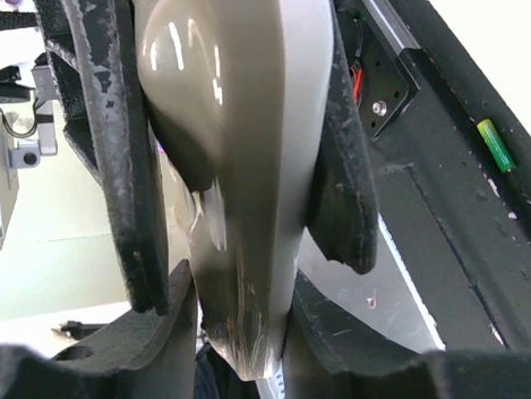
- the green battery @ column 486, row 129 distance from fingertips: 275 millimeters
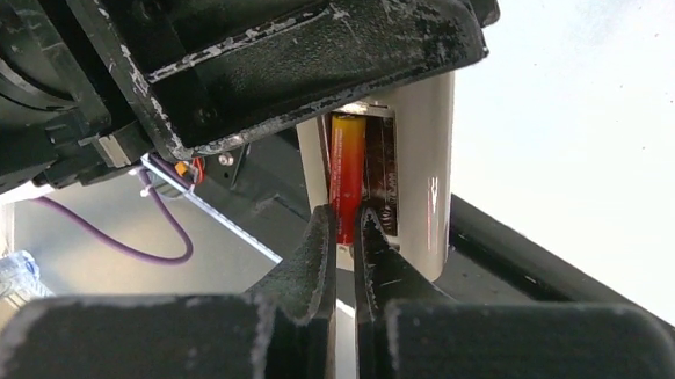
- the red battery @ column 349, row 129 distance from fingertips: 32 millimeters
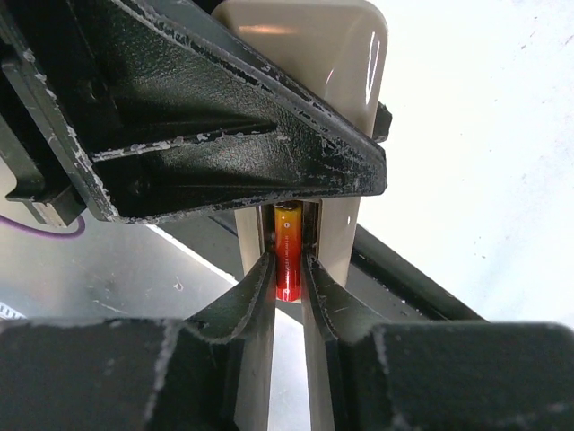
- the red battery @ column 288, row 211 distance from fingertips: 27 millimeters
